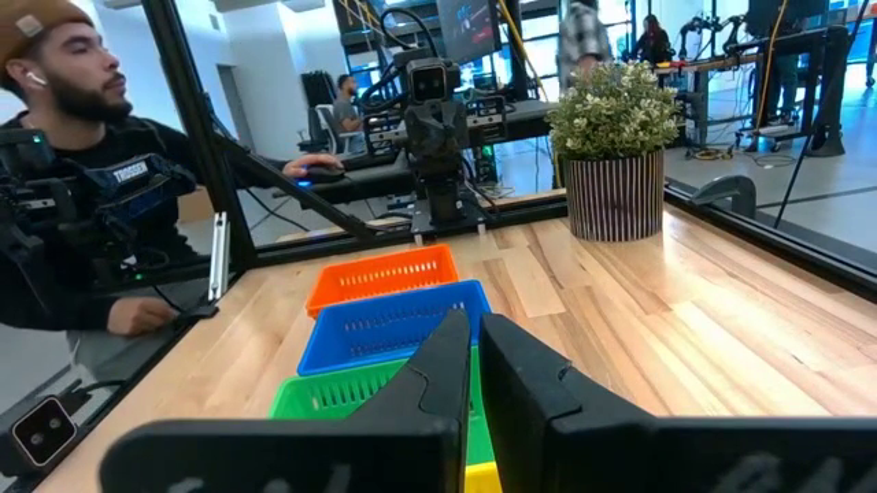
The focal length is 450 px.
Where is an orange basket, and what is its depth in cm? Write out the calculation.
Pixel: (385, 274)
Edges: (312, 294), (451, 258)
Apparent size = √((451 − 312)² + (294 − 258)²) = 144 px
Real size ≈ 14.7 cm
Depth = focal length × real size / apparent size = 450 × 14.7 / 144 = 45.9 cm
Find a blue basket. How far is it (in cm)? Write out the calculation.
Pixel: (370, 330)
Edges: (309, 343), (489, 308)
Apparent size = √((489 − 309)² + (343 − 308)²) = 183 px
Real size ≈ 15.7 cm
Depth = focal length × real size / apparent size = 450 × 15.7 / 183 = 38.6 cm
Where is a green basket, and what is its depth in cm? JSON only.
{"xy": [324, 396], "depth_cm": 31.5}
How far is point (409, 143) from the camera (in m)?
0.567
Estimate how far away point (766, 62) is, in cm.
365.0
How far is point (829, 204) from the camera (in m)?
2.718
